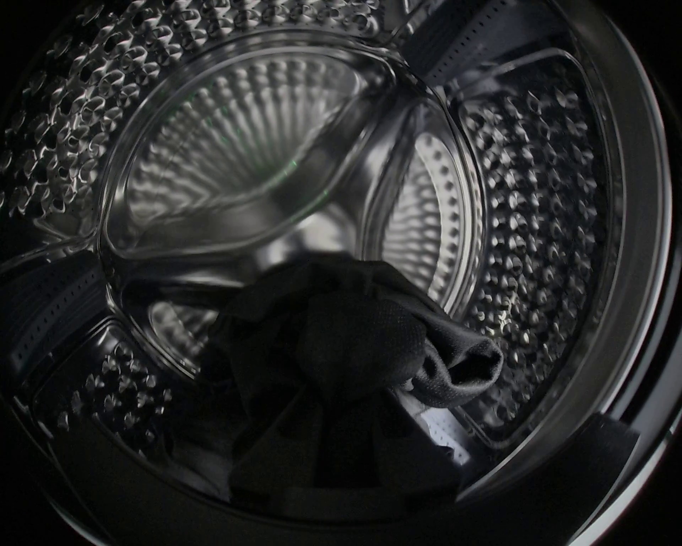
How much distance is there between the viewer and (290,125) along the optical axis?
0.435ft

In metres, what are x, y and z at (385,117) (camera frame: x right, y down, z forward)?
(0.046, -0.155, 0.147)

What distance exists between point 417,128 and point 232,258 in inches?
9.28

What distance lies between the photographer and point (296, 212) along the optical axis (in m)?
0.15

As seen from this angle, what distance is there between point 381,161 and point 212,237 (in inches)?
6.68

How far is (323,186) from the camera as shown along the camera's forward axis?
147mm

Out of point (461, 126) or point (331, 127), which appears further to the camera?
point (461, 126)

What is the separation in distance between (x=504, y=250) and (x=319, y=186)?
0.25 meters

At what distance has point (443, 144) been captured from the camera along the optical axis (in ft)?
0.60

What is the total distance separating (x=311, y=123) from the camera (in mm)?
135

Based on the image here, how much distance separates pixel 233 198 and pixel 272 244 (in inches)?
2.04

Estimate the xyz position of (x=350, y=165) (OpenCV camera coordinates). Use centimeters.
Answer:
(0.9, -9.5, 14.8)

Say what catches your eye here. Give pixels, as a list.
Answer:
- steel drum wall (235, 156)
- bunched black garment (341, 370)

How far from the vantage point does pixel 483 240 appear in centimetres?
22.6

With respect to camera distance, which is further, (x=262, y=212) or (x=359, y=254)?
(x=359, y=254)

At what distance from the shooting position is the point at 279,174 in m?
0.14

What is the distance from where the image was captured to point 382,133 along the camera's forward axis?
0.15 metres
